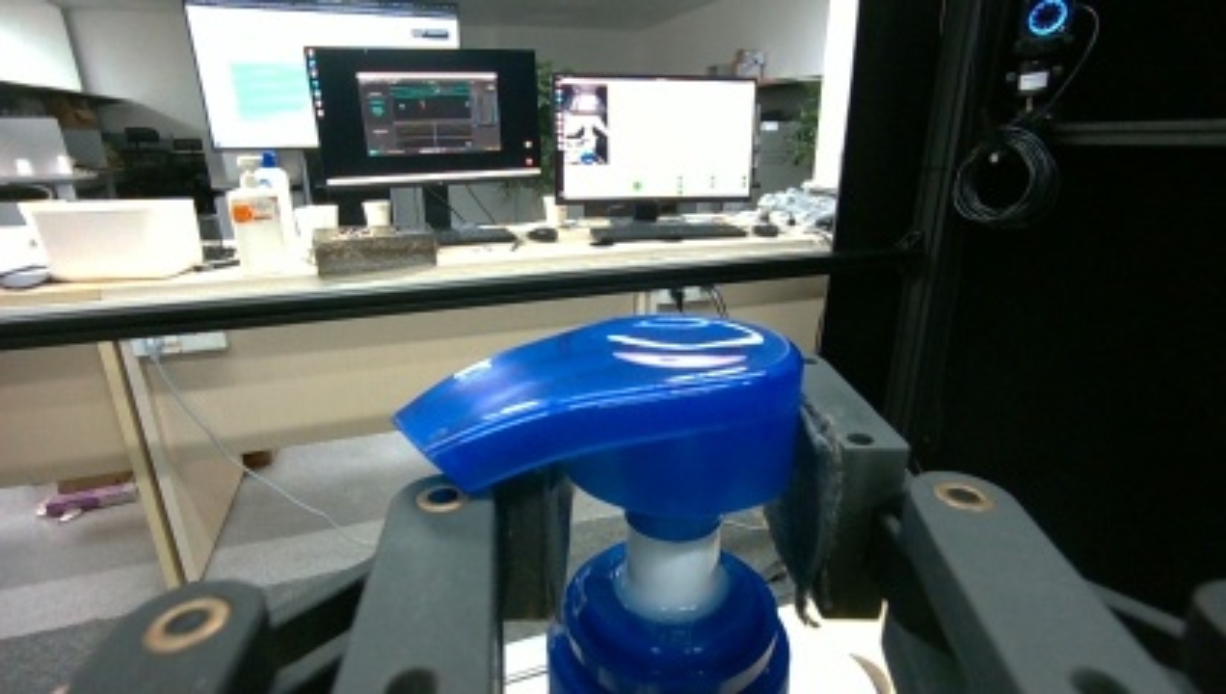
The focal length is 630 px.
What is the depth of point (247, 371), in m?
1.384
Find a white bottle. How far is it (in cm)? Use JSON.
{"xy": [253, 203], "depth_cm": 129.7}
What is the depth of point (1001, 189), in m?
1.165
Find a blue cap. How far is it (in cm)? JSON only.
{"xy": [649, 400], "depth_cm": 7.4}
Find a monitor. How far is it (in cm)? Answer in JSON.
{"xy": [652, 134], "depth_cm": 181.9}
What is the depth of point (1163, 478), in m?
1.045
